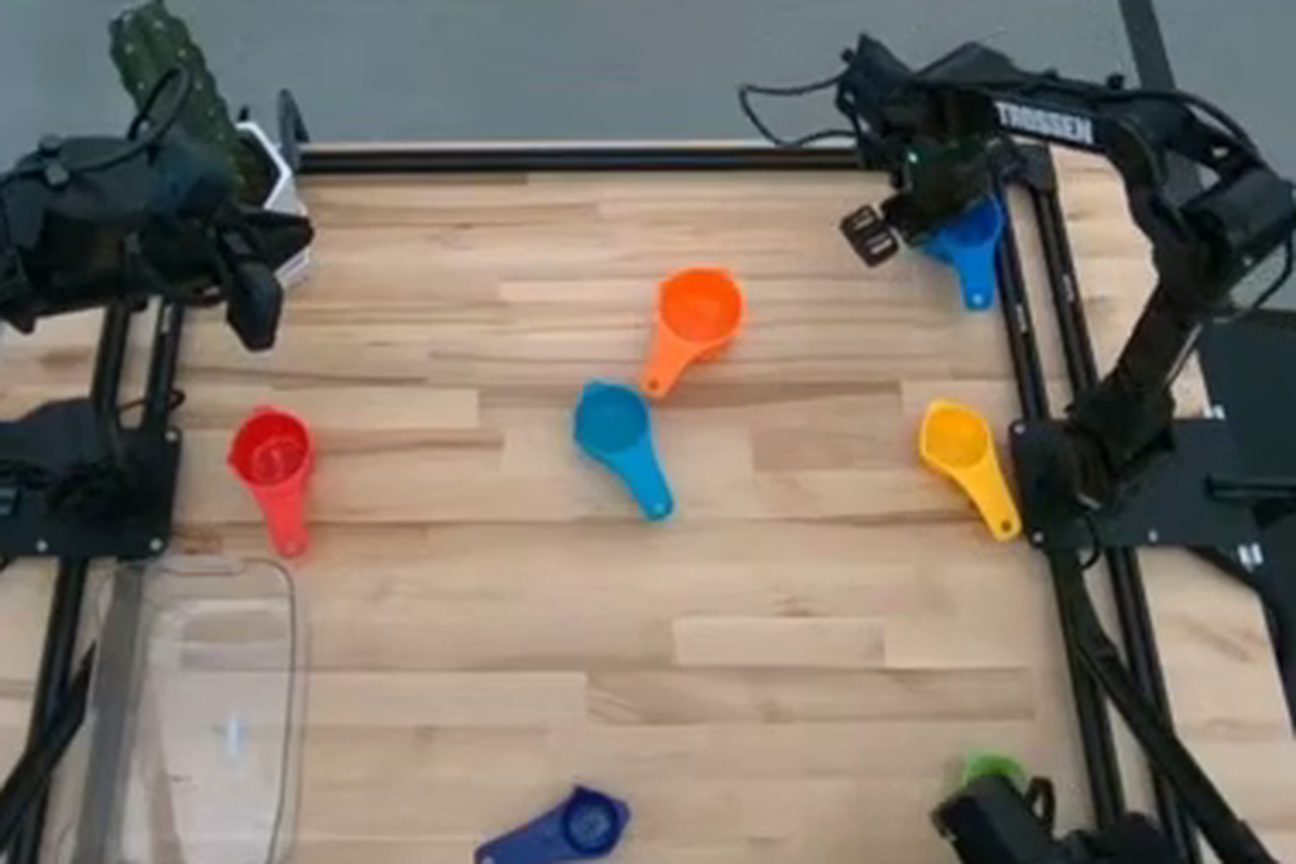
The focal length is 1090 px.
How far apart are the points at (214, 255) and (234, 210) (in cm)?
5.1
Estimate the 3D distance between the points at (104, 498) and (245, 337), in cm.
31.0
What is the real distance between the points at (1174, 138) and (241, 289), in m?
0.635
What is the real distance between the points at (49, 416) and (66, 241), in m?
0.307
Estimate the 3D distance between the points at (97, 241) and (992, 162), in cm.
78.2
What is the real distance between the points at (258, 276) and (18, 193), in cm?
15.1
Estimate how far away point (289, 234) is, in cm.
79.9
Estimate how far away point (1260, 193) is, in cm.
70.8
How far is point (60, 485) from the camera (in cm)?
89.9
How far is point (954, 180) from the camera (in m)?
0.982
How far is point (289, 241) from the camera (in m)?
0.803
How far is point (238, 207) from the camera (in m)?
0.790
